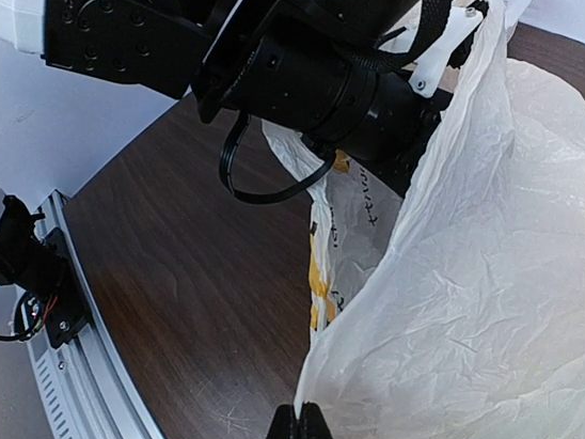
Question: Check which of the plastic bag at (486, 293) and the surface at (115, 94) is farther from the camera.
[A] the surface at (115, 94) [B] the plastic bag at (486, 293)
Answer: [A] the surface at (115, 94)

